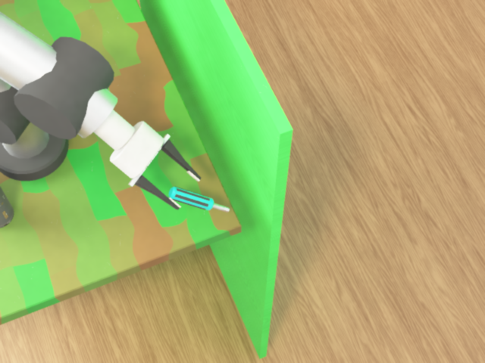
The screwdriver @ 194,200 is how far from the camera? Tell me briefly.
I'd estimate 129 cm.
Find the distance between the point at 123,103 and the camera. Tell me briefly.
150 cm, roughly.
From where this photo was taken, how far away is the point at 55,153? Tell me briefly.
141 cm.
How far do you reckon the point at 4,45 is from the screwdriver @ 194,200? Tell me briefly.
They're about 38 cm apart.
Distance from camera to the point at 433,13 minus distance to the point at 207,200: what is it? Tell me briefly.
The point at 433,13 is farther by 148 cm.
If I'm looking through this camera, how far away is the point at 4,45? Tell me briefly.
Roughly 114 cm from the viewpoint.
